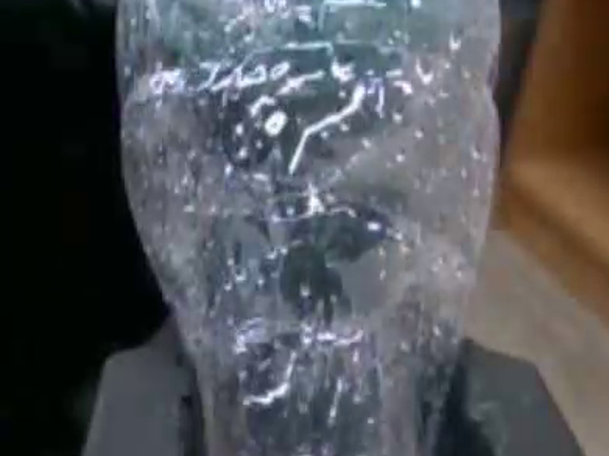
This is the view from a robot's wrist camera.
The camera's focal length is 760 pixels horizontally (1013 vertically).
Please tell me whether the spot at (545, 98) or the spot at (47, 38) is farther from the camera. The spot at (545, 98).
What's the distance to the spot at (547, 355) from the camera position in mm? About 854 mm.
So is the spot at (589, 111) further from the camera than 600 mm, would you say? Write 1 for yes and 0 for no. 1
Is it the case that the spot at (584, 413) lies farther from the camera than the spot at (502, 243)? Write 1 for yes and 0 for no. 0
Work out how far the spot at (575, 129) is from the camera's viewpoint. Use mm. About 1040 mm.
